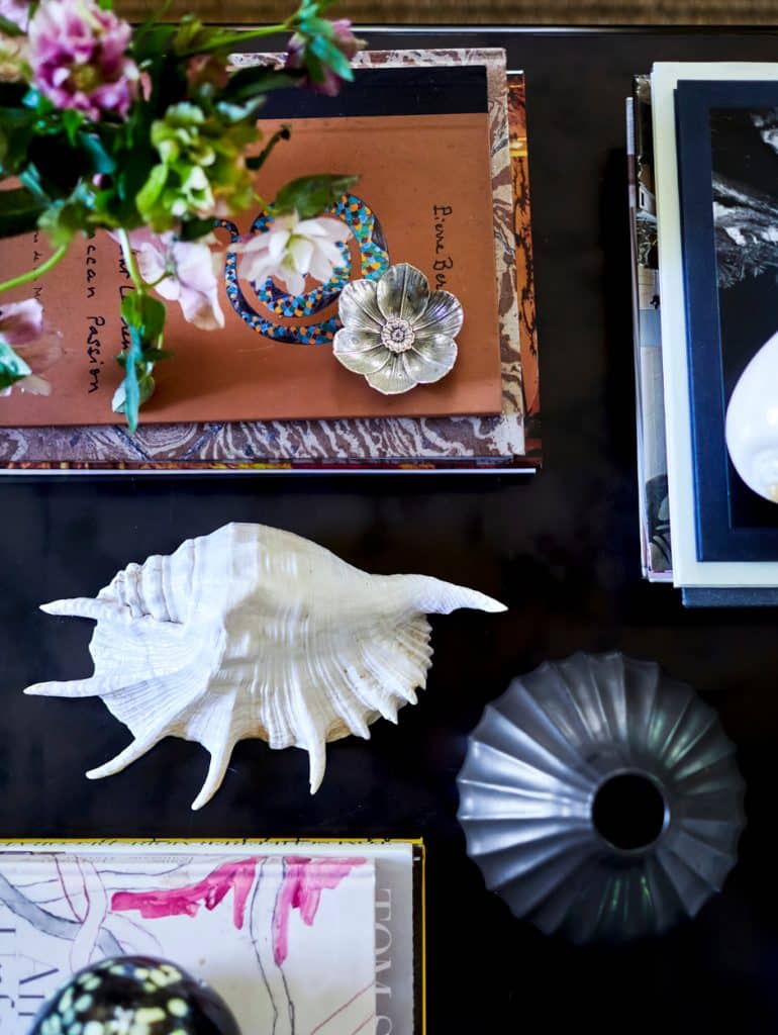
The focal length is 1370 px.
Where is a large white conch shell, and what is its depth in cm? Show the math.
Position in the image: (257, 648)
Endpoints: (29, 689), (501, 606)
Span in the image = sqrt((501 - 29)^2 + (689 - 606)^2) = 479 px
True span ≈ 29.0 cm
Depth = focal length * true span / span in the image = 1370 * 29.0 / 479 = 82.9 cm
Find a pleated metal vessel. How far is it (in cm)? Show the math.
Position in the image: (563, 787)
Endpoints: (515, 680), (683, 916)
Span in the image = sqrt((683 - 515)^2 + (916 - 680)^2) = 290 px
True span ≈ 15.1 cm
Depth = focal length * true span / span in the image = 1370 * 15.1 / 290 = 71.3 cm
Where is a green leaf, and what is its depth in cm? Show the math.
Position in the image: (138, 353)
Endpoints: (130, 433), (147, 295)
Span in the image = sqrt((147 - 130)^2 + (433 - 295)^2) = 139 px
True span ≈ 7.6 cm
Depth = focal length * true span / span in the image = 1370 * 7.6 / 139 = 74.9 cm
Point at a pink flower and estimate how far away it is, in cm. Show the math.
Position in the image: (293, 252)
Endpoints: (238, 264), (350, 233)
Span in the image = sqrt((350 - 238)^2 + (264 - 233)^2) = 116 px
True span ≈ 5.8 cm
Depth = focal length * true span / span in the image = 1370 * 5.8 / 116 = 68.5 cm
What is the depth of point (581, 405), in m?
0.867
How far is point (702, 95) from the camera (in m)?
0.841
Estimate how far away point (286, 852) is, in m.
0.819
